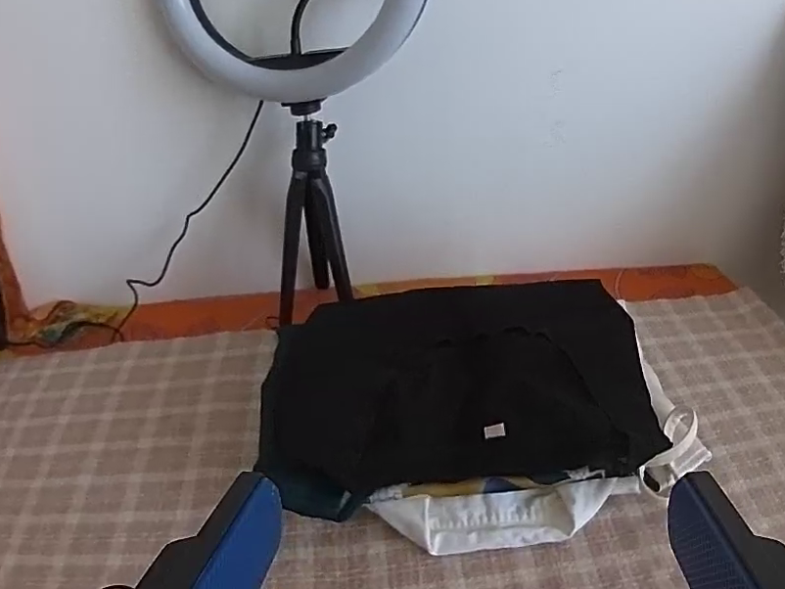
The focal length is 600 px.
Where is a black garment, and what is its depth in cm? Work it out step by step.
Position in the image: (462, 380)
Endpoints: (261, 419), (639, 365)
Apparent size = √((639 - 261)² + (419 - 365)²) = 382 px
Real size ≈ 27.0 cm
Depth = focal length · real size / apparent size = 600 · 27.0 / 382 = 42.4 cm
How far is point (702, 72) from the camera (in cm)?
59.5
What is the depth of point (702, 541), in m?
0.091
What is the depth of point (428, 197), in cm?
61.5
